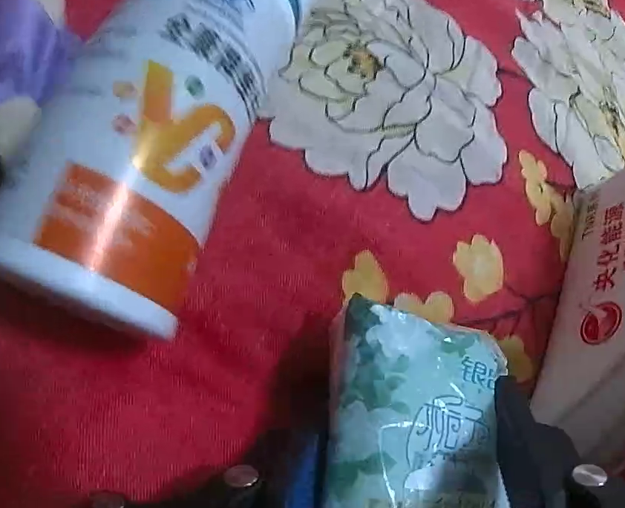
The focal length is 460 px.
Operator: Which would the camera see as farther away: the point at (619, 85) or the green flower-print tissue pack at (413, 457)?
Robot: The point at (619, 85) is the more distant one.
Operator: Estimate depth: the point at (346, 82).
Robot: It's 5.5 inches away.
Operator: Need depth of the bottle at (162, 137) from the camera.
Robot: Estimated at 3.2 inches.
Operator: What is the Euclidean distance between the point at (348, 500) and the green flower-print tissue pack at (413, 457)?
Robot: I get 0.7 inches.
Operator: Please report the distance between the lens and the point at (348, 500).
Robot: 3.2 inches.
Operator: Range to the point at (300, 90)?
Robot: The depth is 5.3 inches.
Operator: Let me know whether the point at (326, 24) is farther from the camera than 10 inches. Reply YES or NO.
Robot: NO
